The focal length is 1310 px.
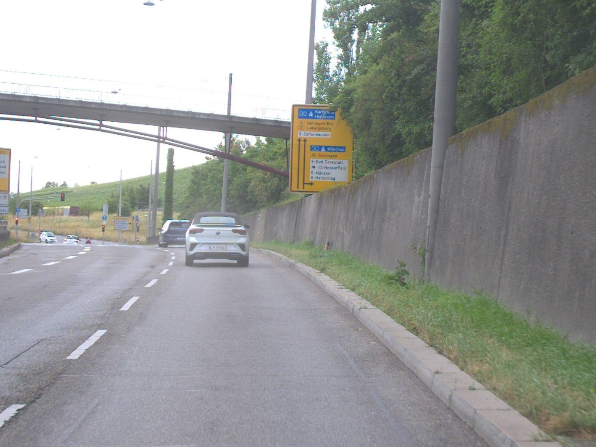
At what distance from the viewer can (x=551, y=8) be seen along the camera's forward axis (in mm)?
21467

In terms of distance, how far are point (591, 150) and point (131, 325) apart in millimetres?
6612

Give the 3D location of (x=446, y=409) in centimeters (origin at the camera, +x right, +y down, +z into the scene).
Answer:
(112, 140, 994)

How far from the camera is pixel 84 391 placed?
10882 millimetres

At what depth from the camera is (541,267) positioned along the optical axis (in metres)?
14.3

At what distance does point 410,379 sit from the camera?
1173 centimetres

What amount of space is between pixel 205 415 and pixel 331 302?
37.7 feet

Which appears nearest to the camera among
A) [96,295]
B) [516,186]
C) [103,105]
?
[516,186]

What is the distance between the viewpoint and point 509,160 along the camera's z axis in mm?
16917

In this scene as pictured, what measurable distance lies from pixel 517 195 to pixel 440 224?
5.52m

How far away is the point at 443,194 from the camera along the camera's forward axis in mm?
21715

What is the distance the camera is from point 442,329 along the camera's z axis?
13.3 metres

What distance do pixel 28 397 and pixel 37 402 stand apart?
0.29 metres

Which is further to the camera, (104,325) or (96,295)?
(96,295)

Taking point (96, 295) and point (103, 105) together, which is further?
point (103, 105)

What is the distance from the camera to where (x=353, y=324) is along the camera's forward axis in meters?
17.2

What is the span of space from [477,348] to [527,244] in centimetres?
423

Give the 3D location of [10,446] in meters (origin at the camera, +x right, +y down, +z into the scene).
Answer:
(-1.85, 1.43, 8.38)

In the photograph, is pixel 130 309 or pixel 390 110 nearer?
pixel 130 309

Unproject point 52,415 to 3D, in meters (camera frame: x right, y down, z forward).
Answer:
(-1.79, 1.39, 9.51)

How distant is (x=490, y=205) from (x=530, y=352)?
20.9ft

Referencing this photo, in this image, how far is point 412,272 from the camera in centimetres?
2177

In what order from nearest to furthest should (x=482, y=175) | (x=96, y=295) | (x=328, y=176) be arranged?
1. (x=482, y=175)
2. (x=96, y=295)
3. (x=328, y=176)
